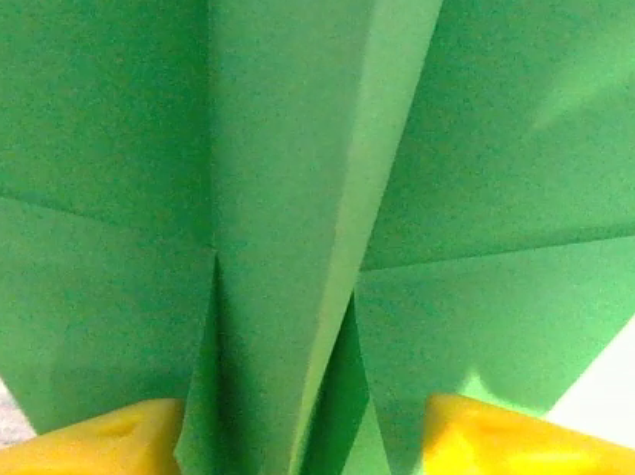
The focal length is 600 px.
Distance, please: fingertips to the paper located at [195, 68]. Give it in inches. 2.3 in.
